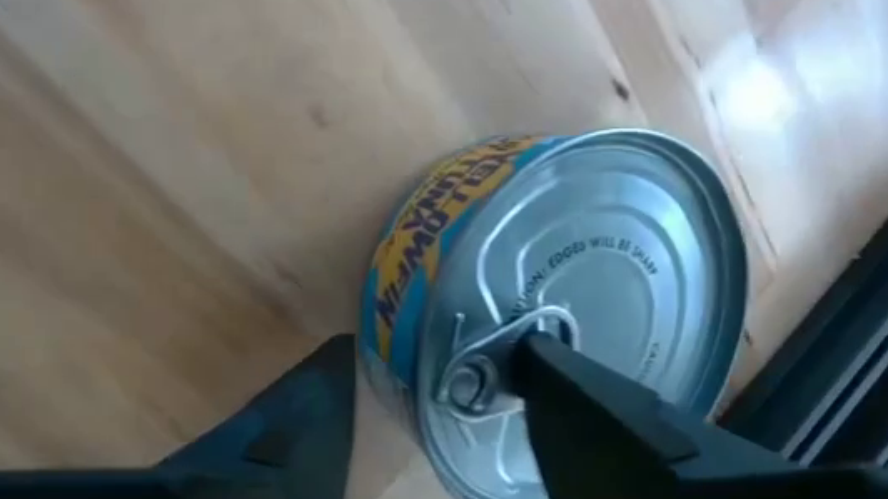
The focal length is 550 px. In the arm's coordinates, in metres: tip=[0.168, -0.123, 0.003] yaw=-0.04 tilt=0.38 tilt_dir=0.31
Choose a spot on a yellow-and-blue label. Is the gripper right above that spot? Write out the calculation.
Yellow-and-blue label: at (421, 236)
Going straight down, the gripper lands at: (447, 357)
Offset right in the image: about -0.008 m
Offset up in the image: about 0.026 m
Image right, in the arm's axes = (cos(yaw), sin(yaw)) = (cos(-0.04), sin(-0.04)) = (0.999, -0.040)
Image up, in the arm's axes = (-sin(yaw), cos(yaw)) = (0.040, 0.999)
Move = offset right * image right + offset up * image up = -0.008 * (0.999, -0.040) + 0.026 * (0.040, 0.999) = (-0.007, 0.026) m
Goal = tip + move = (0.168, -0.123) + (-0.007, 0.026) = (0.161, -0.097) m
Distance to move = sqrt((-0.007)^2 + 0.026^2) = 0.027 m
Lined up (within 0.02 m)? 0.027 >= 0.02, so no
